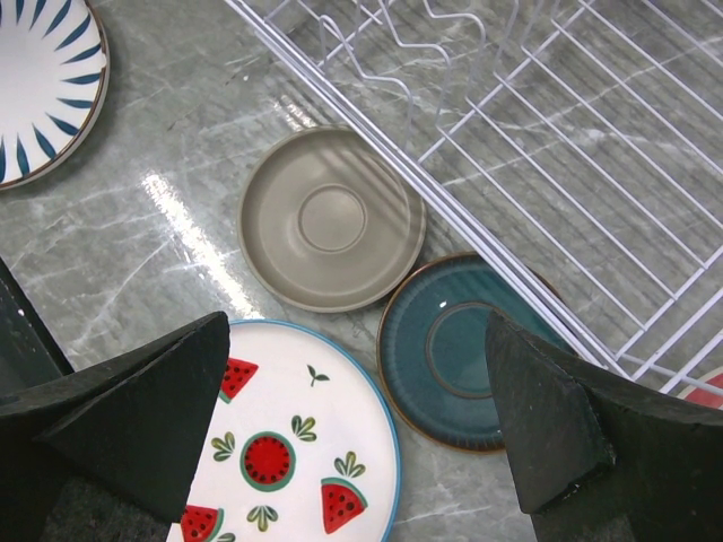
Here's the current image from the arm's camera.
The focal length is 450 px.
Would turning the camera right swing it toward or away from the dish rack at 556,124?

toward

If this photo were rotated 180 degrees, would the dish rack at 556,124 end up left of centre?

yes

